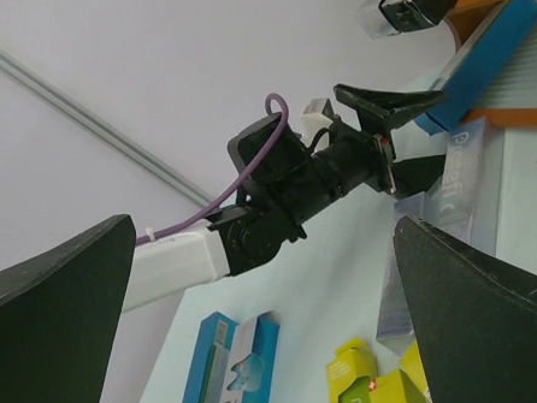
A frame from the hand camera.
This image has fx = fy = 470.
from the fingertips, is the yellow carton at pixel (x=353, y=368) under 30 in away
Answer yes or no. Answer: Yes
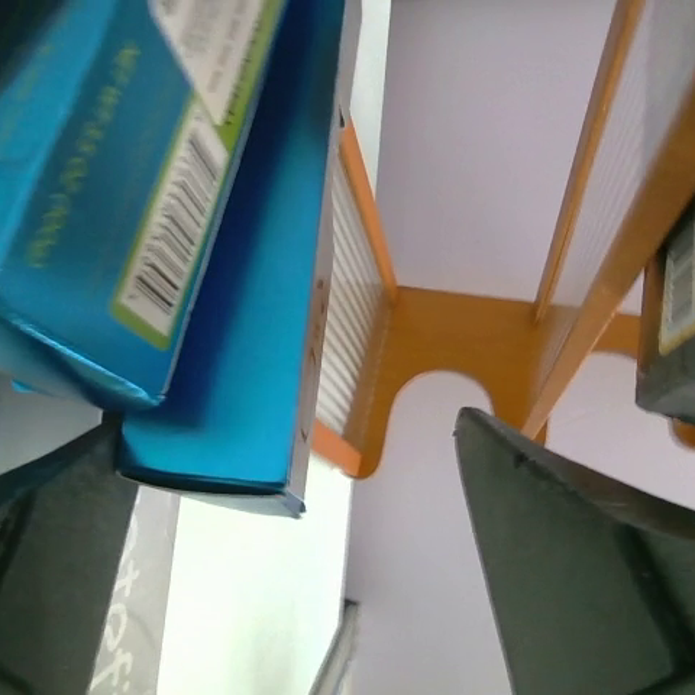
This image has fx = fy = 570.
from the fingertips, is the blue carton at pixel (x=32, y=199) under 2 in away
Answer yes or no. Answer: No
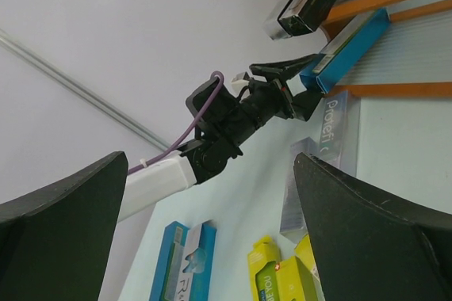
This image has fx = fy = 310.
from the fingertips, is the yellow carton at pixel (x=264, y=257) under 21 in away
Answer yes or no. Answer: Yes
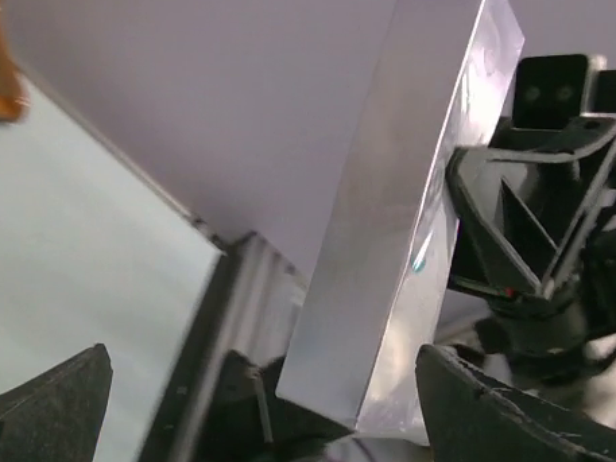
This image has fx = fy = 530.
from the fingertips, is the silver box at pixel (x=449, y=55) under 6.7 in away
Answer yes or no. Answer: Yes
